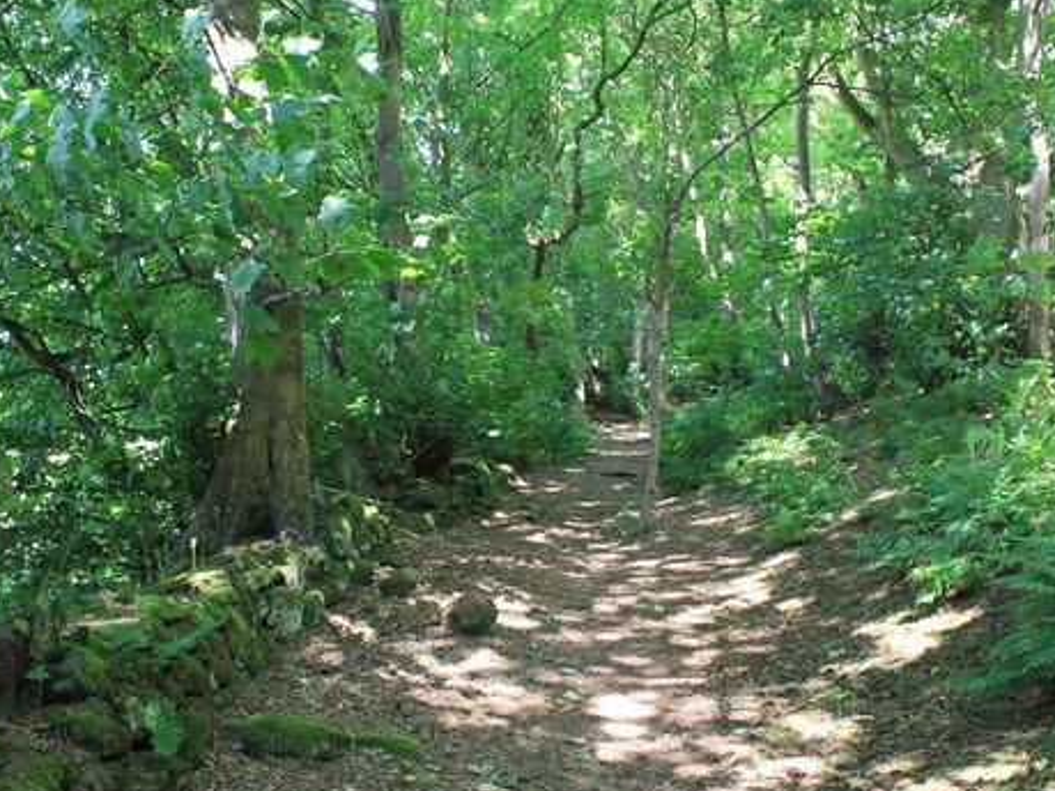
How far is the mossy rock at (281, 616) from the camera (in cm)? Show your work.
Opposite edges: (283, 586), (283, 640)
Real size ≈ 36.2 cm
Size in pixels = 640 − 586 = 54 px
Focal length ≈ 860 px
Distance from the camera = focal length × real size ÷ size in pixels = 860 × 36.2 ÷ 54 = 576.5 cm
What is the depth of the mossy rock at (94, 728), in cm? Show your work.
Opposite edges: (57, 706), (126, 753)
Real size ≈ 33.6 cm
Size in pixels = √((126 − 57)² + (753 − 706)²) = 83 px
Distance from the camera = focal length × real size ÷ size in pixels = 860 × 33.6 ÷ 83 = 348.1 cm
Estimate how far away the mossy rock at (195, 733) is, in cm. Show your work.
Opposite edges: (198, 708), (195, 766)
Real size ≈ 26.6 cm
Size in pixels = √((198 − 195)² + (766 − 708)²) = 58 px
Distance from the camera = focal length × real size ÷ size in pixels = 860 × 26.6 ÷ 58 = 394.4 cm
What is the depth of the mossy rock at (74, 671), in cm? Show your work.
Opposite edges: (47, 682), (112, 682)
Real size ≈ 27.6 cm
Size in pixels = 112 − 47 = 65 px
Distance from the camera = focal length × real size ÷ size in pixels = 860 × 27.6 ÷ 65 = 365.2 cm
